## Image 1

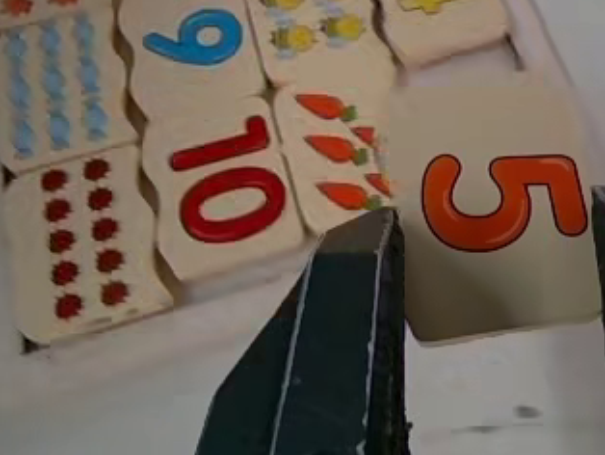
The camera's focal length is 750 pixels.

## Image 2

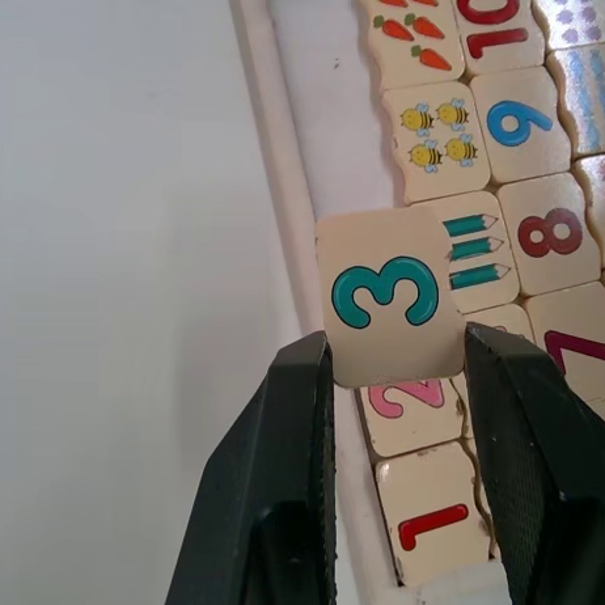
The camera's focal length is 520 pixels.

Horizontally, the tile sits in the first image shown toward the left.
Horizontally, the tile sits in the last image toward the right.
